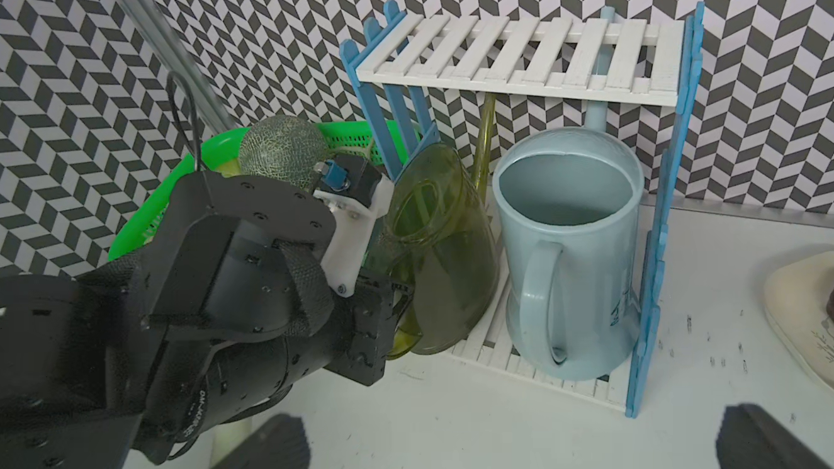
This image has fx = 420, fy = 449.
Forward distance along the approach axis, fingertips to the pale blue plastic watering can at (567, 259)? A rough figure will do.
185 millimetres forward.

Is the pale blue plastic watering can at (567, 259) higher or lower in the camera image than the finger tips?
The pale blue plastic watering can at (567, 259) is higher in the camera image.

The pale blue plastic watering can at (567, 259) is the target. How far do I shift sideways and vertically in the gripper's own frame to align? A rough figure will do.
Shift 66 millimetres to the right and 97 millimetres down.

